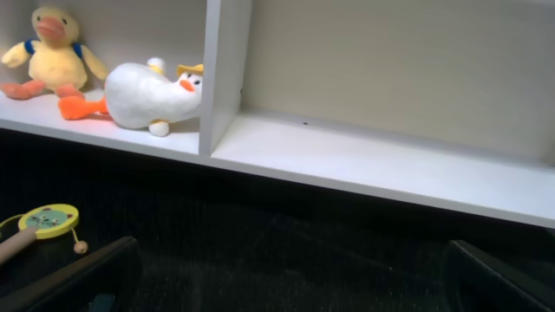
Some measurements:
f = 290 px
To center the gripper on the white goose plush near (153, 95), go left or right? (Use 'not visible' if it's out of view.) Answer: left
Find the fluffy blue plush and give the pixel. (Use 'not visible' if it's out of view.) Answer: not visible
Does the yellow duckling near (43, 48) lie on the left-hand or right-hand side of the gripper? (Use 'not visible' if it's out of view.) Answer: left
